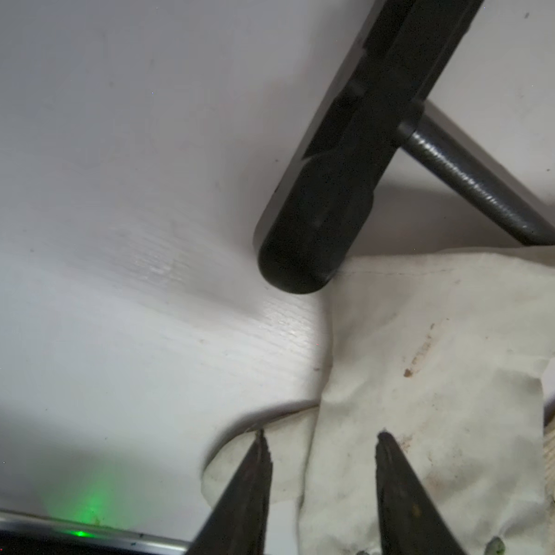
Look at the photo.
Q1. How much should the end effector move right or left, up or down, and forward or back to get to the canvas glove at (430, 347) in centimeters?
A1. Right: 4.7 centimeters, then up: 0.1 centimeters, then forward: 4.3 centimeters

